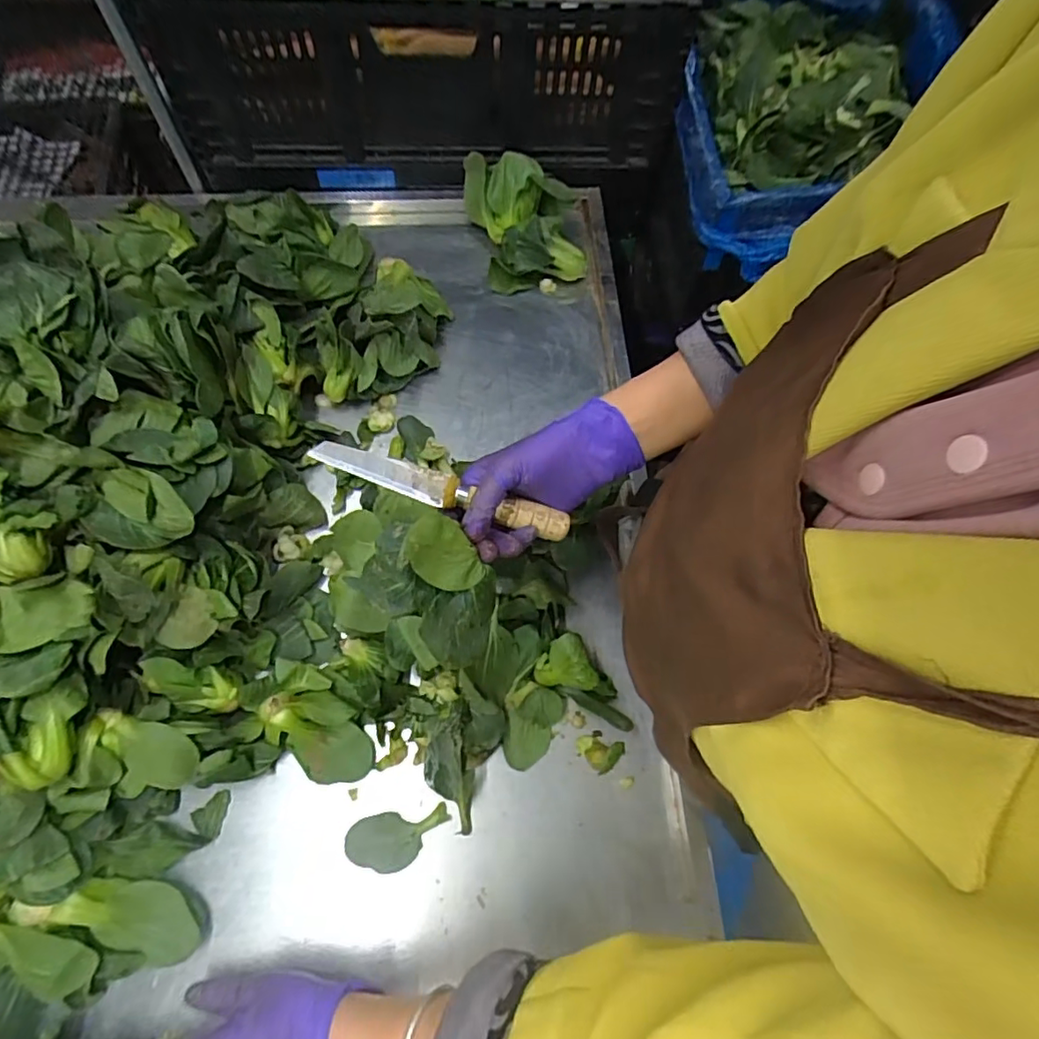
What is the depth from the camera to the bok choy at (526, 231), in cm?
75.1
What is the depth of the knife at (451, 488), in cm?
46.1
